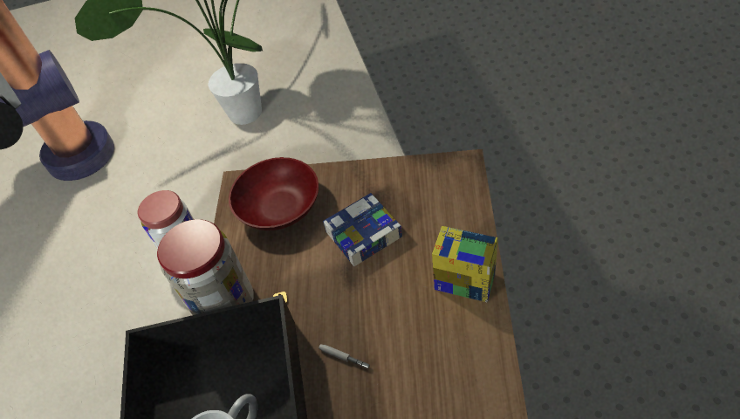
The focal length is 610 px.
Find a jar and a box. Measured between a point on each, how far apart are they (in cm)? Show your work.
Jar: at (203, 267), depth: about 73.5 cm
Box: at (464, 263), depth: about 76.1 cm
Offset in the image plane: about 31.7 cm
Depth offset = 76.1 - 73.5 = 2.6 cm
Straight-line distance = sqrt(offset in the image plane^2 + depth offset^2) = sqrt(31.7^2 + 2.6^2) = 31.8 cm
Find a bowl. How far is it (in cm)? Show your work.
Location: (274, 194)
Opposite edges: (229, 193), (317, 193)
Apparent size = 317 - 229 = 88 px
Actual size: about 13.5 cm
Depth = focal length * actual size / apparent size = 610 * 13.5 / 88 = 93.6 cm
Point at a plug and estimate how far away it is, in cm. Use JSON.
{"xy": [342, 355], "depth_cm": 78.4}
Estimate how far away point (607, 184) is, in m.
2.04
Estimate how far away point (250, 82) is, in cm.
104.0
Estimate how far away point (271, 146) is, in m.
1.05
